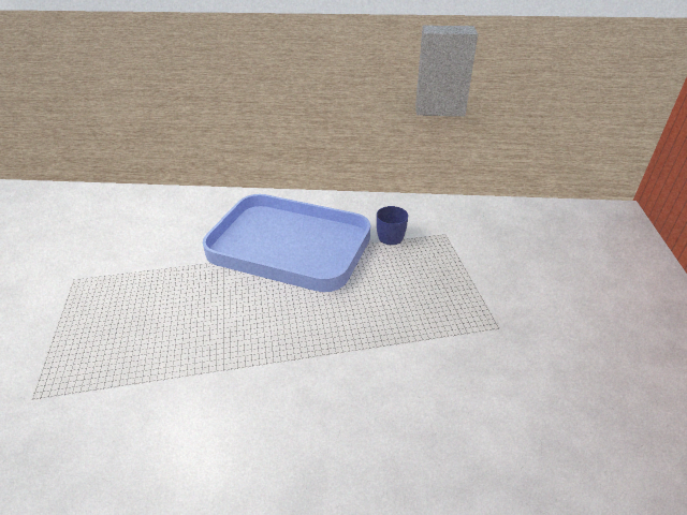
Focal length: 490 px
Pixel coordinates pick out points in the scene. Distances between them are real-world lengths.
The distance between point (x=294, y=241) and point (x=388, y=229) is 15.7 cm.
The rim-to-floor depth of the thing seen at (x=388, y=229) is 4.1 cm.
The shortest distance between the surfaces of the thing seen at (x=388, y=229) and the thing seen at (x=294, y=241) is 0.9 cm.
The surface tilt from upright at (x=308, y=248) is 90°.
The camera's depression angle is 40°.
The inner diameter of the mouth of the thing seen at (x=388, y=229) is 4.9 cm.
